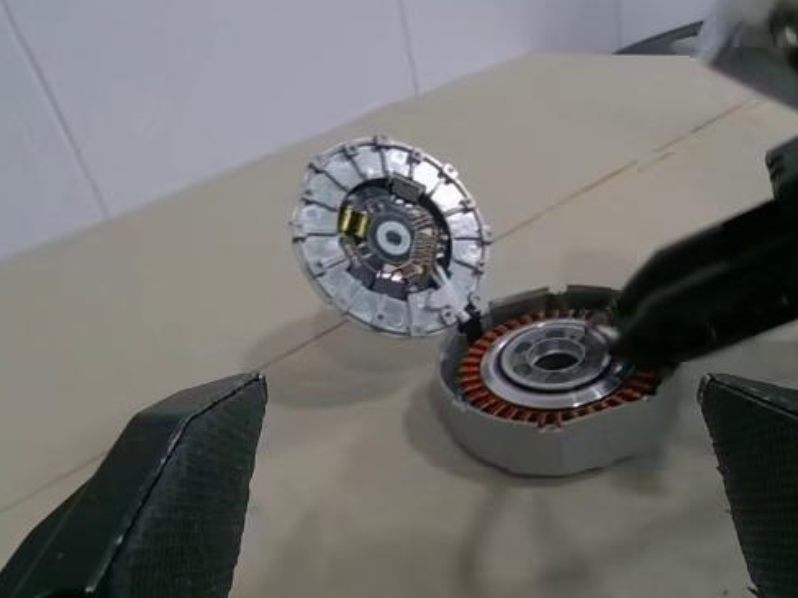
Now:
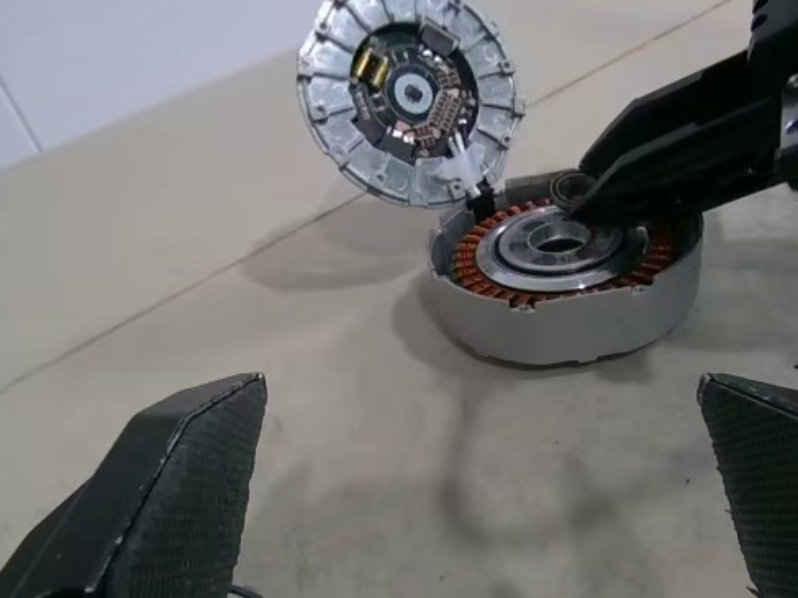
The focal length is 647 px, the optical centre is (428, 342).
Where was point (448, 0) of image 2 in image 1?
moved
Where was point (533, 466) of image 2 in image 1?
[553, 565]
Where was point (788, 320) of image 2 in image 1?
out of view
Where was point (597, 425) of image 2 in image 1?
[616, 525]
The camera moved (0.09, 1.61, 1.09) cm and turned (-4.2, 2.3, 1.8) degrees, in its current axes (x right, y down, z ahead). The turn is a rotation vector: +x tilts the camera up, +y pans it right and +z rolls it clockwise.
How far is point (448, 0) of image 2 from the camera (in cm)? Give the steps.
Same point in image 1: it moved, so can't triangulate
Depth ≈ 22.1 cm
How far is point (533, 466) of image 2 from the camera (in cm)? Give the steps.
Same point in image 1: (553, 565)
Lens distortion: small
Without the rotation = (553, 565) rotated by (4.2, -2.3, -1.8) degrees = (530, 508)
Disparity in y = 508 − 466 = 42 px
Pixels from centre = 508 − 342 = 166 px
Depth = (focal length × move down − pixels from centre × move ahead) ÷ disparity = (647 × 1.61 − 166 × 1.09) ÷ 42 = (1041.67 − 180.94) ÷ 42 = 860.73 ÷ 42 = 20.5 cm
